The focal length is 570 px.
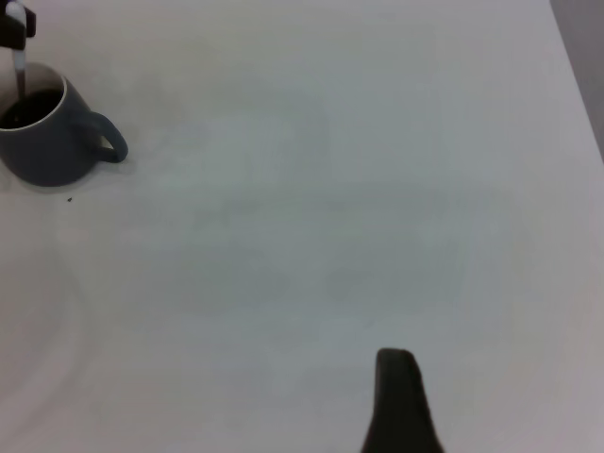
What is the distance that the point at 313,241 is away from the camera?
534 millimetres

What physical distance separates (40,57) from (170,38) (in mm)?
148

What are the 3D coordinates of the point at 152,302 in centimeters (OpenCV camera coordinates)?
(-12.7, 6.3, 50.6)

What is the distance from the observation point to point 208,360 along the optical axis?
479mm

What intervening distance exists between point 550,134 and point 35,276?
1.703ft

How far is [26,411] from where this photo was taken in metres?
0.460

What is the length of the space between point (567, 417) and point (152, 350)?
0.337m

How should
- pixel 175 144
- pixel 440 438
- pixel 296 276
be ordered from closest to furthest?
pixel 440 438 < pixel 296 276 < pixel 175 144

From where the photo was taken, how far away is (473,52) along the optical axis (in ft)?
2.144

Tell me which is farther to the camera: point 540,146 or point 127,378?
point 540,146

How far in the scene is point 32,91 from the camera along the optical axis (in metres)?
0.545

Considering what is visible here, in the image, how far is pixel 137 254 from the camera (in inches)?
20.87

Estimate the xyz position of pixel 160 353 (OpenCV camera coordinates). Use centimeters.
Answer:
(-11.4, 10.2, 48.2)

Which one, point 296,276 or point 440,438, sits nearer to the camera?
point 440,438

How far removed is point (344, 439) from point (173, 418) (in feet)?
0.444

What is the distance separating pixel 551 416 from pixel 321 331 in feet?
0.627

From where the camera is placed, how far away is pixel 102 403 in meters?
0.462

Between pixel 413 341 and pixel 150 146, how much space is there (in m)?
0.326

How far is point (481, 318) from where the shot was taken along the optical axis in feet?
1.620

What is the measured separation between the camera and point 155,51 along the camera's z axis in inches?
26.07

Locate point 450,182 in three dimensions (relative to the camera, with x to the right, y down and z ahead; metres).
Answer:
(0.151, -0.048, 0.565)

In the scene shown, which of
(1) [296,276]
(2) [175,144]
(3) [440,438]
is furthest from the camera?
(2) [175,144]

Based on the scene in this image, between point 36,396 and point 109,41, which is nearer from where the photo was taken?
point 36,396
